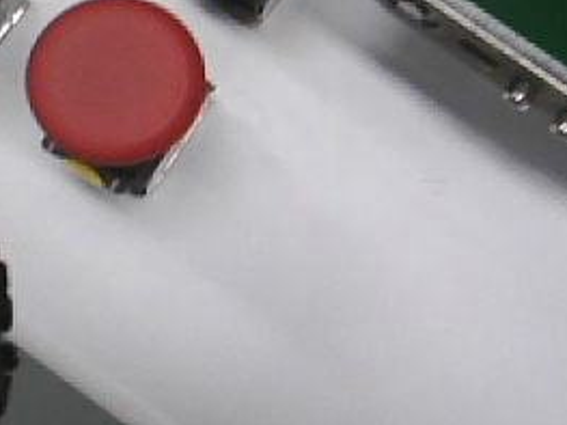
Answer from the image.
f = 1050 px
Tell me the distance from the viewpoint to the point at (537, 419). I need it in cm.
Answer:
30.7 centimeters
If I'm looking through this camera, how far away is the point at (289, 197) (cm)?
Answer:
30.7 centimeters
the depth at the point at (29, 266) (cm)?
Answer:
30.0 centimeters
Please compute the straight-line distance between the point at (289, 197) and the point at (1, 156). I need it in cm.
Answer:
8.2 centimeters
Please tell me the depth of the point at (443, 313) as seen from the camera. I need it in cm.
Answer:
30.8 centimeters
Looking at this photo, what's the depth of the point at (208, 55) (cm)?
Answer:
30.8 centimeters
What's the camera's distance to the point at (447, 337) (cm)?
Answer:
30.7 centimeters
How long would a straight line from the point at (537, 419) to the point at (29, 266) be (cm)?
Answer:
14.8 centimeters
